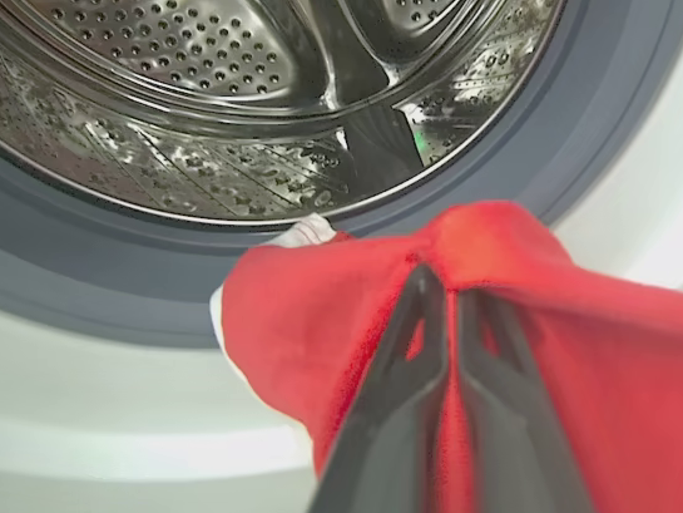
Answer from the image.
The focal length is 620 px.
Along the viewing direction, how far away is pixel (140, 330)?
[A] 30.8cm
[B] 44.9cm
[A]
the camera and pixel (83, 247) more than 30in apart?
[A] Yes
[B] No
[B]
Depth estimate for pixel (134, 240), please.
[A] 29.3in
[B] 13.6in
[B]
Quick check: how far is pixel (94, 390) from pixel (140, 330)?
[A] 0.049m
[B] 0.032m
[A]
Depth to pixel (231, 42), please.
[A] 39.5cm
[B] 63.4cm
[B]
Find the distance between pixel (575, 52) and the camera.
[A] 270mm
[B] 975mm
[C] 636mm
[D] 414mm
[A]
